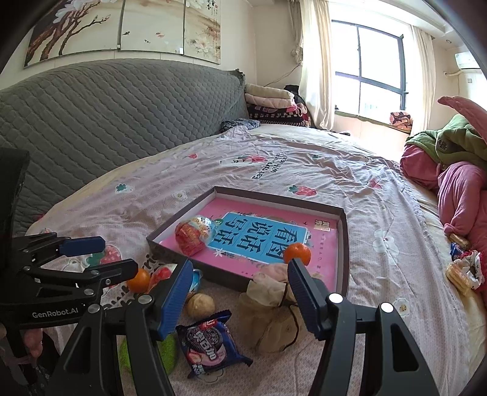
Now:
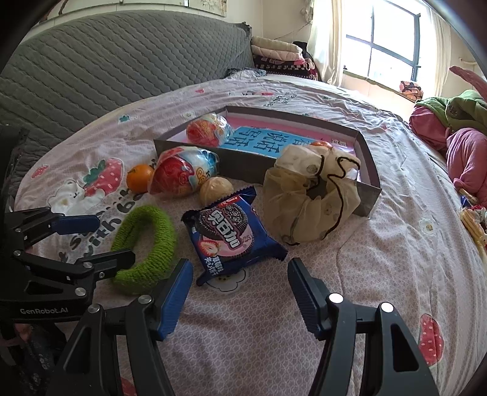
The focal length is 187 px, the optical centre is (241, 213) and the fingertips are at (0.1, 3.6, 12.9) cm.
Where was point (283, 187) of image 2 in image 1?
[253, 310]
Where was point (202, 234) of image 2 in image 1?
[189, 347]
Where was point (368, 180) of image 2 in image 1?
[342, 276]
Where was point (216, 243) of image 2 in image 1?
[200, 355]
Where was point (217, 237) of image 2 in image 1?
[200, 351]
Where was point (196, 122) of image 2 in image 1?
[182, 227]
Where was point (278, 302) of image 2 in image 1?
[245, 391]
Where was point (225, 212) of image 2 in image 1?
[206, 333]
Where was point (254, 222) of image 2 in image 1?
[227, 342]
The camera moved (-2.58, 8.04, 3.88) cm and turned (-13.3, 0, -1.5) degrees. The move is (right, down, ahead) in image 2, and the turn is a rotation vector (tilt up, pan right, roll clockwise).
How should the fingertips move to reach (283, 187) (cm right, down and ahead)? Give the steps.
Same point in image 1: (253, 310)
Lens distortion: too large to triangulate
Depth by eye ≈ 15.3 cm
Right of the camera = (x - centre x) × depth / focal length = (283 - 241) × 15.3 / 187 = 3.4 cm
Down from the camera = (y - centre y) × depth / focal length = (187 - 213) × 15.3 / 187 = -2.1 cm
From the fingertips = (right, down, depth) - fingertips = (3.4, -2.1, 15.3) - (0.1, 3.6, 12.9) = (3.3, -5.7, 2.4) cm
Is that point where the fingertips would close? no
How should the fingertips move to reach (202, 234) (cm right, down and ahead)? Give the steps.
Same point in image 1: (189, 347)
Lens distortion: too large to triangulate
Depth by eye ≈ 13.5 cm
Right of the camera = (x - centre x) × depth / focal length = (202 - 241) × 13.5 / 187 = -2.8 cm
Down from the camera = (y - centre y) × depth / focal length = (234 - 213) × 13.5 / 187 = 1.5 cm
From the fingertips = (right, down, depth) - fingertips = (-2.8, 1.5, 13.5) - (0.1, 3.6, 12.9) = (-2.9, -2.1, 0.6) cm
Is that point where the fingertips would close? no
